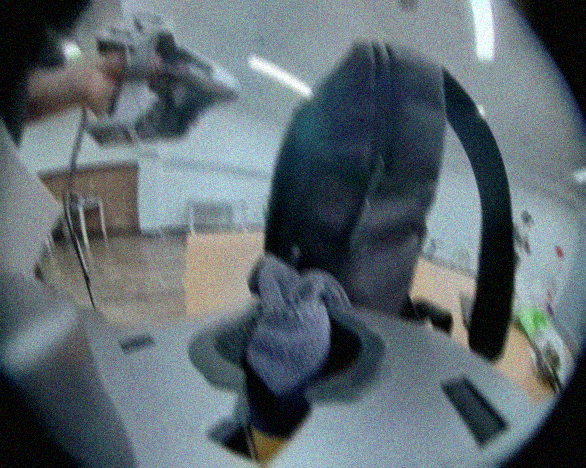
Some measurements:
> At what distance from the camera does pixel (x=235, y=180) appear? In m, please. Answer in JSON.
{"value_m": 3.04}
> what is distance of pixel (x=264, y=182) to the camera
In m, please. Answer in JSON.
{"value_m": 3.46}
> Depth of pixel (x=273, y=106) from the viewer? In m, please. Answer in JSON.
{"value_m": 2.68}
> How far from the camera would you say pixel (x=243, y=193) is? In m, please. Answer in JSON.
{"value_m": 3.24}
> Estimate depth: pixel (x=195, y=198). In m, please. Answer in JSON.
{"value_m": 2.62}
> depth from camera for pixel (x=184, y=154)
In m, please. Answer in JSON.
{"value_m": 2.18}
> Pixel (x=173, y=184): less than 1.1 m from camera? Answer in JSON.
{"value": false}
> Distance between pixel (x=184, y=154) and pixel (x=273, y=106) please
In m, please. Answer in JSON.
{"value_m": 2.33}
